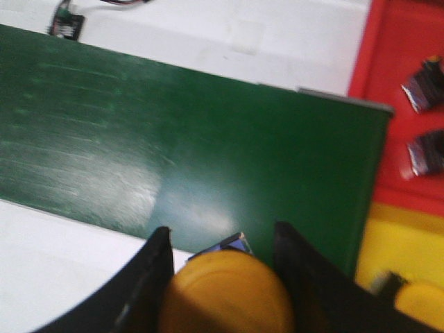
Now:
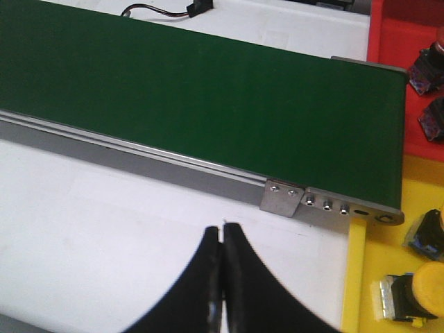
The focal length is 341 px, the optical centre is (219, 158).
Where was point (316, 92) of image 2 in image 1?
[275, 142]
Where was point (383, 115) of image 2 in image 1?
[352, 175]
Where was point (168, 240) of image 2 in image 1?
hidden
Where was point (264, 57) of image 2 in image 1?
[217, 90]
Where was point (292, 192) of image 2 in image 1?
hidden
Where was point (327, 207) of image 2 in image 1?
hidden
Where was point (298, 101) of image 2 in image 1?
[252, 155]
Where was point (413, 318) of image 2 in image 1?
out of view
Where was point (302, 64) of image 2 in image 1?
[262, 100]
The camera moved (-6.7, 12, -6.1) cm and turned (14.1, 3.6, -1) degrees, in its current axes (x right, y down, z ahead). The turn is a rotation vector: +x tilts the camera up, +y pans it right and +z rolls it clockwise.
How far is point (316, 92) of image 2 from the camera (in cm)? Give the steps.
Same point in image 1: (275, 142)
Lens distortion: small
Corrected for the turn = (275, 142) rotated by (-14.1, -3.6, 1) degrees = (253, 227)
Parallax in y = 227 - 92 = 135 px
Pixels from centre = 227 - 158 = 69 px
Depth = (focal length * move down - pixels from centre * move ahead) / parallax = (341 * 12 - 69 * (-6.1)) / 135 = (4092 - (-420.9)) / 135 = 4512.9 / 135 = 33.4 cm
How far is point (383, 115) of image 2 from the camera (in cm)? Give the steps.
Same point in image 1: (352, 175)
Lens distortion: small
Corrected for the turn = (352, 175) rotated by (-14.1, -3.6, 1) degrees = (332, 263)
Parallax in y = 263 - 115 = 148 px
Pixels from centre = 263 - 158 = 105 px
Depth = (focal length * move down - pixels from centre * move ahead) / parallax = (341 * 12 - 105 * (-6.1)) / 148 = (4092 - (-640.5)) / 148 = 4732.5 / 148 = 32.0 cm
